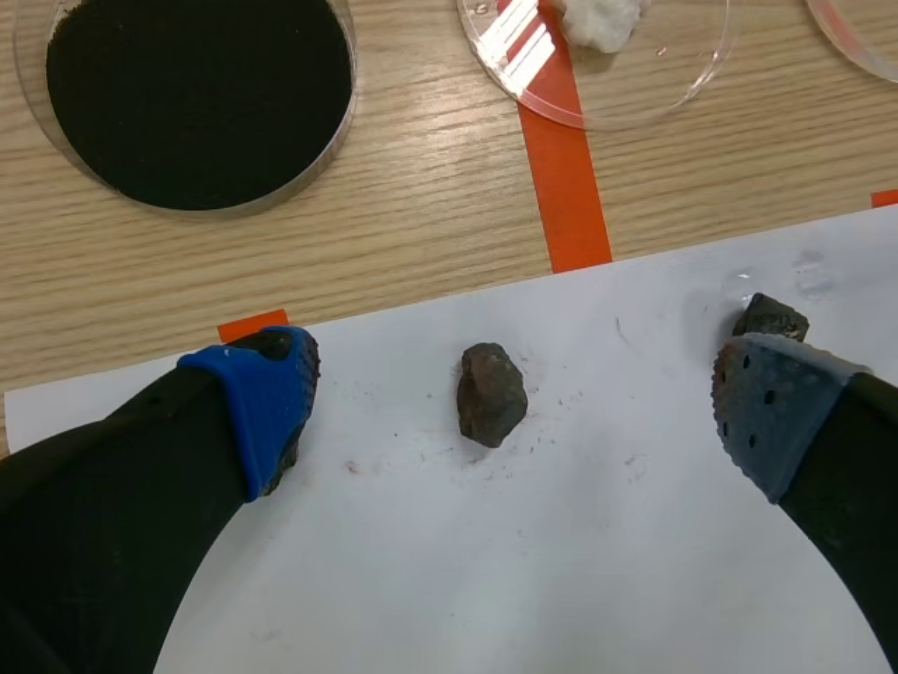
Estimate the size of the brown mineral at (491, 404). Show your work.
True size ~ 3.0 cm
Edges: (491, 343), (491, 447)
Apparent size = 447 - 343 = 104 px
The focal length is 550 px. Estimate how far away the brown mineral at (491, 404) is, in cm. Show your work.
Distance = focal length * true size / apparent size = 550 * 3.0 / 104 = 15.9 cm
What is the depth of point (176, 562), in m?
0.08
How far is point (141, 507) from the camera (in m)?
0.07
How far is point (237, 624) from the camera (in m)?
0.16
